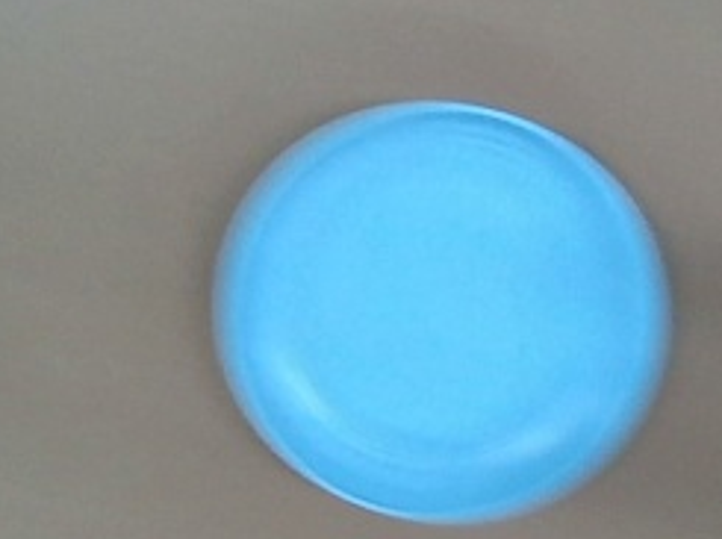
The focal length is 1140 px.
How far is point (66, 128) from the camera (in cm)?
52.2
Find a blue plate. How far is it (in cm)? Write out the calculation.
Position in the image: (443, 304)
Opposite edges: (216, 312), (667, 312)
Span in pixels = 667 − 216 = 451 px
Real span ≈ 20.8 cm
Depth = focal length × real span / span in pixels = 1140 × 20.8 / 451 = 52.6 cm
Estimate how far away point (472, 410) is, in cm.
55.1
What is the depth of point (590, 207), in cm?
52.3
